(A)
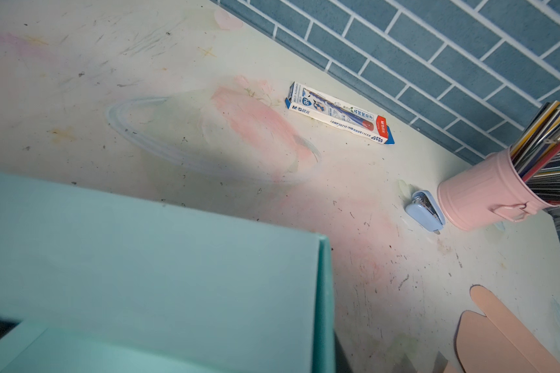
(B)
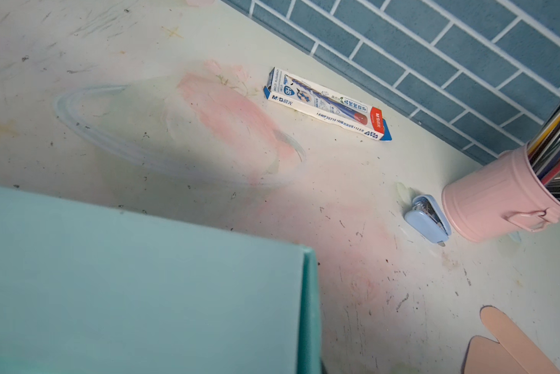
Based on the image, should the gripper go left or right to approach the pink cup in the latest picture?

right

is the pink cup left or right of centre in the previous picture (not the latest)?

right

